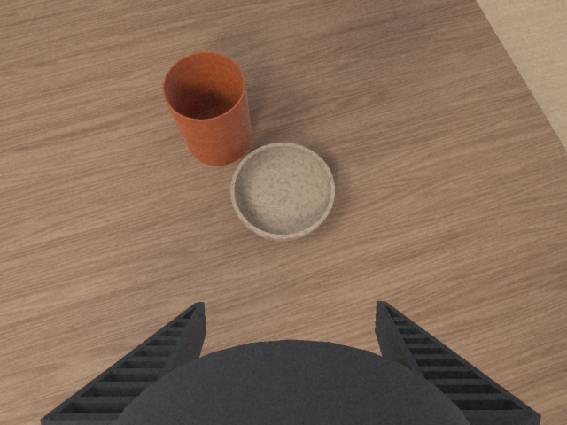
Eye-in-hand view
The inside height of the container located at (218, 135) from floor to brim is 0.069m.
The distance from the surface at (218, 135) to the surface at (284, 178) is 0.069m.
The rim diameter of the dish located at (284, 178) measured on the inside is 0.077m.
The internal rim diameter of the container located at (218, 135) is 0.058m.
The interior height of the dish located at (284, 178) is 0.017m.
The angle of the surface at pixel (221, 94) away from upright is 1 degree.
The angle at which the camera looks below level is 70 degrees.
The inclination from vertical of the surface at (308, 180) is 90 degrees.
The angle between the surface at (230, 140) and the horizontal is 89 degrees.
